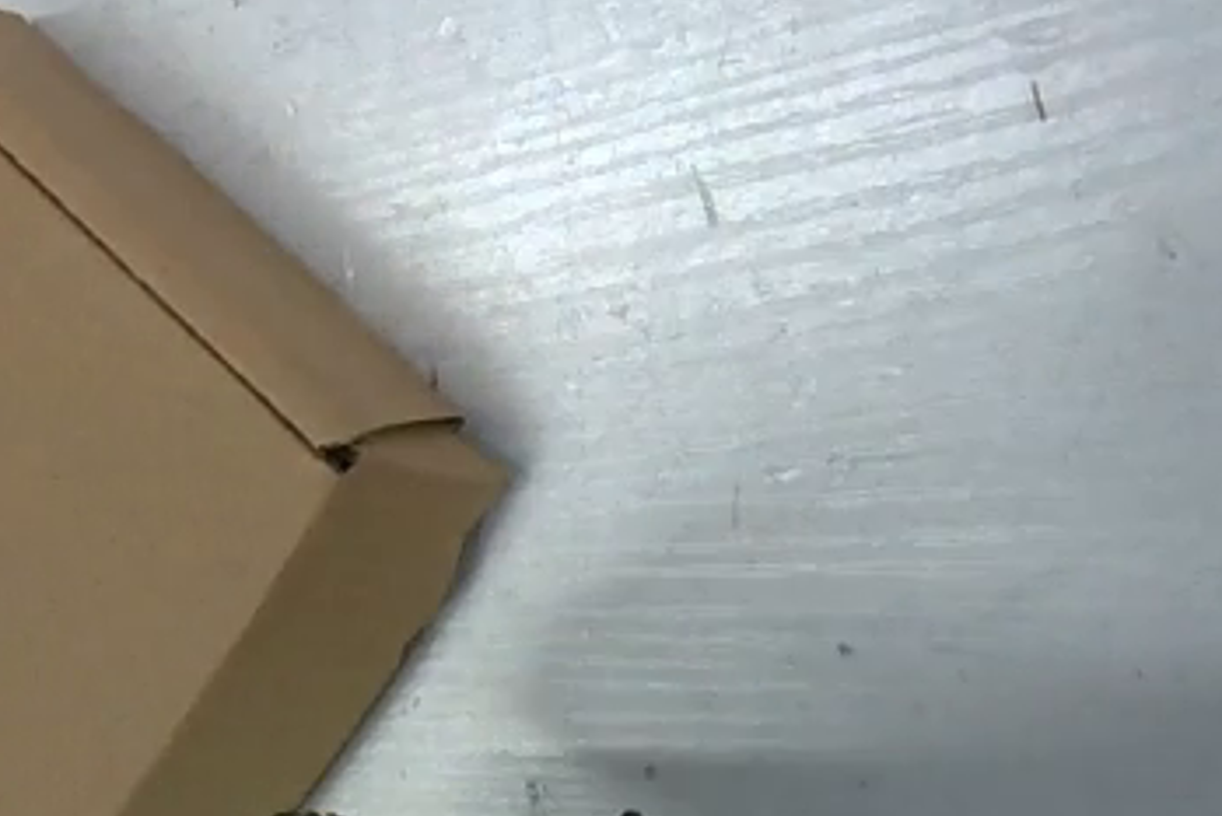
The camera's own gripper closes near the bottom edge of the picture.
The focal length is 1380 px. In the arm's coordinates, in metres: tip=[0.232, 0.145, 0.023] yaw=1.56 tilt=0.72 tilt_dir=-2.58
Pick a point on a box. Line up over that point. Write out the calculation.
Box: at (61, 534)
Where the gripper would land: (543, 714)
Offset right in the image ≈ -0.050 m
Offset up in the image ≈ 0.022 m
Image right, in the arm's axes = (cos(yaw), sin(yaw)) = (cos(1.56), sin(1.56)) = (0.011, 1.000)
Image up, in the arm's axes = (-sin(yaw), cos(yaw)) = (-1.000, 0.011)
Move = offset right · image right + offset up · image up = -0.050 · (0.011, 1.000) + 0.022 · (-1.000, 0.011) = (-0.023, -0.050) m
New position = tip + move = (0.232, 0.145) + (-0.023, -0.050) = (0.209, 0.095) m
Distance to move = √((-0.023)² + (-0.050)²) = 0.055 m
Lined up to begin with (within 0.02 m)? 0.055 ≥ 0.02, so no
